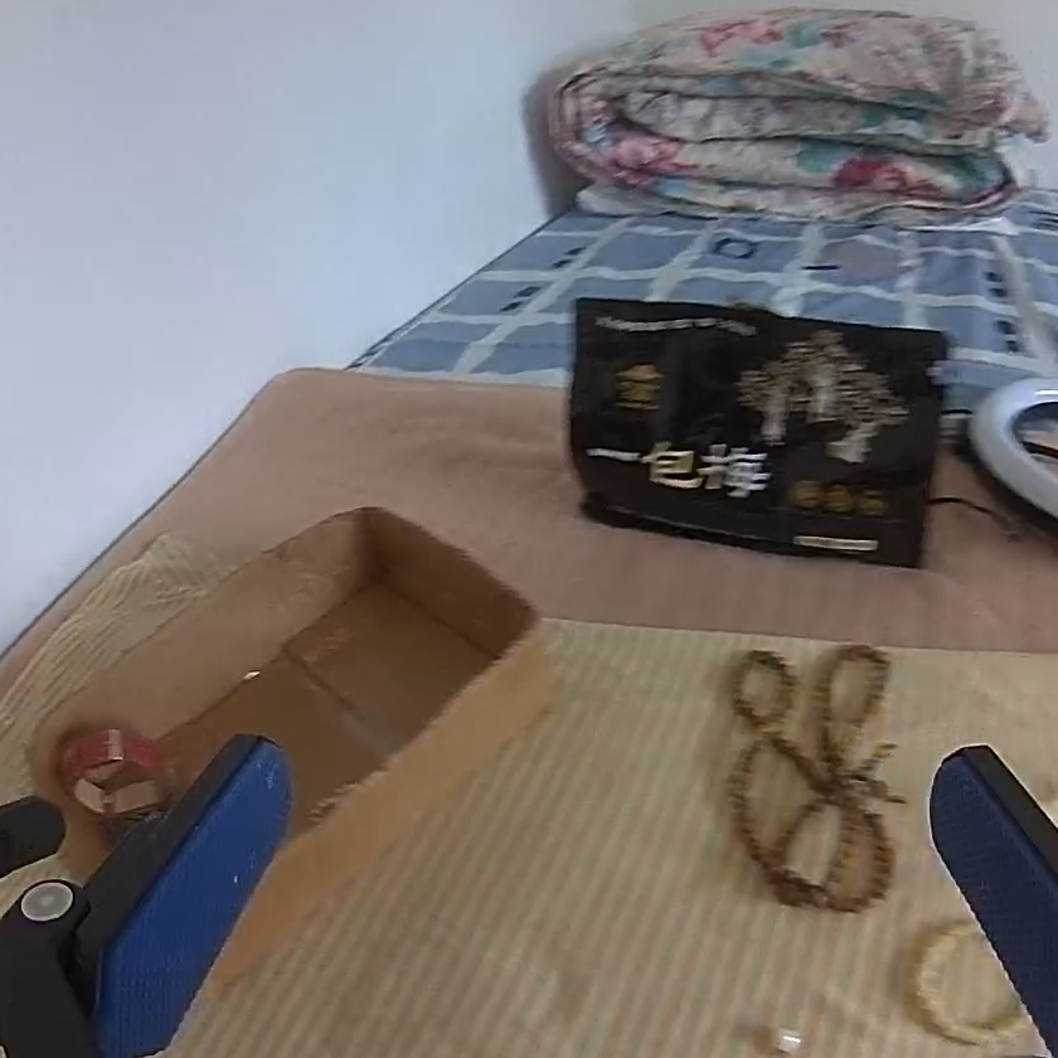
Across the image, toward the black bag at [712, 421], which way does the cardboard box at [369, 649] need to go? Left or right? Right
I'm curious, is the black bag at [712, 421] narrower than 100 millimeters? No
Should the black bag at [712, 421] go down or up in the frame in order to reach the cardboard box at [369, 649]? Down
